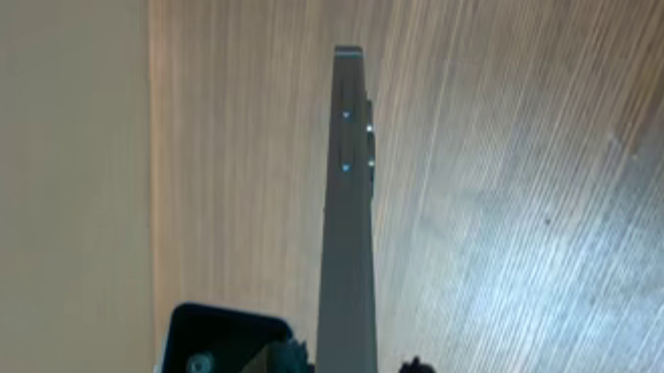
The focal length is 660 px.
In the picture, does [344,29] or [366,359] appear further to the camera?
[344,29]

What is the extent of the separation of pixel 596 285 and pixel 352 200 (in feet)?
0.933

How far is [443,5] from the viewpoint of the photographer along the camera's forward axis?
0.366m

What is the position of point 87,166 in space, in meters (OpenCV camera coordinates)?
(-0.208, -0.017, 0.566)

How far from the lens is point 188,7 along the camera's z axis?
51.0 centimetres

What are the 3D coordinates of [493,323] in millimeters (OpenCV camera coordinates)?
(103, 87, 409)

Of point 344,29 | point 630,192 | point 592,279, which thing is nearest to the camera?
point 630,192

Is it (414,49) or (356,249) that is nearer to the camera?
(356,249)

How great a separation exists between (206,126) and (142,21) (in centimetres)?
10.1

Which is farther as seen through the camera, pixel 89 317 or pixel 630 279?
pixel 89 317

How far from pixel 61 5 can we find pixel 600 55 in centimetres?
37.5

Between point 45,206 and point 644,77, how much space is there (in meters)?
0.459

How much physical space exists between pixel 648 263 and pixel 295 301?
0.289 meters

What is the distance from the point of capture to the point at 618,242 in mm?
338

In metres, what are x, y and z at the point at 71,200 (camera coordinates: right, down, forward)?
(-0.224, 0.013, 0.568)

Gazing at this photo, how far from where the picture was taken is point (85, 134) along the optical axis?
551 mm

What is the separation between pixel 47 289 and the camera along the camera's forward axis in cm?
58.6

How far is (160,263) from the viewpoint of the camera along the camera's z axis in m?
0.666

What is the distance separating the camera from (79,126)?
543mm

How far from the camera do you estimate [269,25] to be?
46.0 centimetres

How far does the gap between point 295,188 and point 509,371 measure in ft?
0.659

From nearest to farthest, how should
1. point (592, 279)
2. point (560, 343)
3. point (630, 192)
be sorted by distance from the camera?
point (630, 192)
point (592, 279)
point (560, 343)

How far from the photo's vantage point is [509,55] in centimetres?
34.8
